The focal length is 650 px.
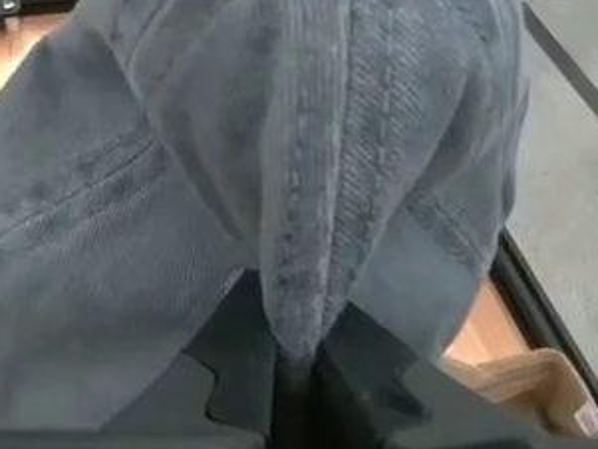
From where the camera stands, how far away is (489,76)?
0.107 m

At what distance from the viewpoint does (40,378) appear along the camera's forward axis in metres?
0.119

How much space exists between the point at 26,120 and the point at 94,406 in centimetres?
5.7

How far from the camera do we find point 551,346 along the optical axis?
45.7 cm

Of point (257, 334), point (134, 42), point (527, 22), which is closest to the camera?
point (257, 334)

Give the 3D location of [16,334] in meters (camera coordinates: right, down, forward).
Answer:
(-0.053, 0.021, 0.117)

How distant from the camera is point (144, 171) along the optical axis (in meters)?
0.112

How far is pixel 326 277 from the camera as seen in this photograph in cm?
9.0

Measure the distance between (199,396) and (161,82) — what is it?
5.5cm

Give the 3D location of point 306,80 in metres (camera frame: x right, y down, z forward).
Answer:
(0.001, -0.020, 0.091)

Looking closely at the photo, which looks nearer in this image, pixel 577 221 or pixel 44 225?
pixel 44 225

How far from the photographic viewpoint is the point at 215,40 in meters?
0.098

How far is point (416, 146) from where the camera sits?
0.098 metres

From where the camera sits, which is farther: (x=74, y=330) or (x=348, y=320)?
(x=74, y=330)

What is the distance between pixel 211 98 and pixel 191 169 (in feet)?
0.044

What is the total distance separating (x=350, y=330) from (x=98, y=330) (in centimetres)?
5.2

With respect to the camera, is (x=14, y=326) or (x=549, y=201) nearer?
(x=14, y=326)

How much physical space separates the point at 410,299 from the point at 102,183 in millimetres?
58

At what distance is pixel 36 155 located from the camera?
0.397 feet

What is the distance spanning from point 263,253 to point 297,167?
0.50 inches

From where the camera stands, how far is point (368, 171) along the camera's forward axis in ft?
0.306

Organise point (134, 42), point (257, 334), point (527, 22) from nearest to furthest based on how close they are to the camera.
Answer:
point (257, 334) < point (134, 42) < point (527, 22)

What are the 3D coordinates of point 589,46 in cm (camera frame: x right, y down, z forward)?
(91.4, -56.8, 217.9)
